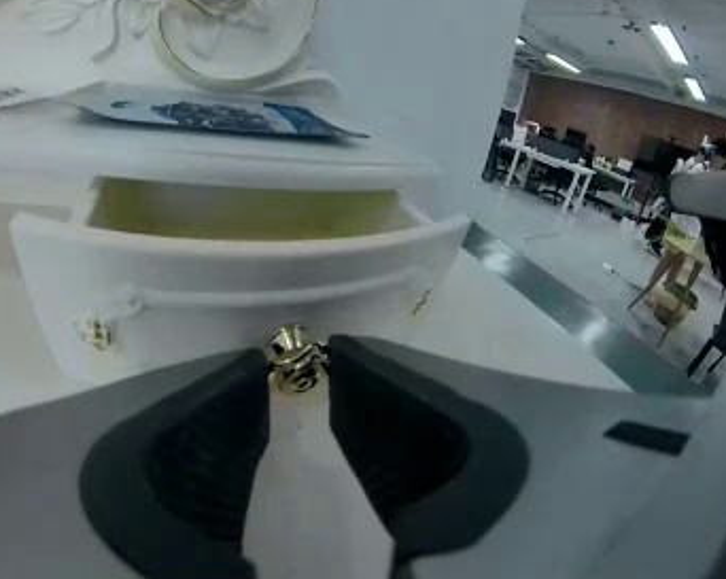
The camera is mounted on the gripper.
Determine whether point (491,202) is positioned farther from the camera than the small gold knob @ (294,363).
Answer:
Yes
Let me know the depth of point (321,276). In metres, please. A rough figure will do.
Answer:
0.11
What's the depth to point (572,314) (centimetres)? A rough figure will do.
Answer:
216
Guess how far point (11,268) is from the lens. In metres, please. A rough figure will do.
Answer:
0.12
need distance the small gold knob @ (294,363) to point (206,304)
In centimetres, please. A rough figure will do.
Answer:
4
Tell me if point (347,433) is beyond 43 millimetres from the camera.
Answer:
Yes
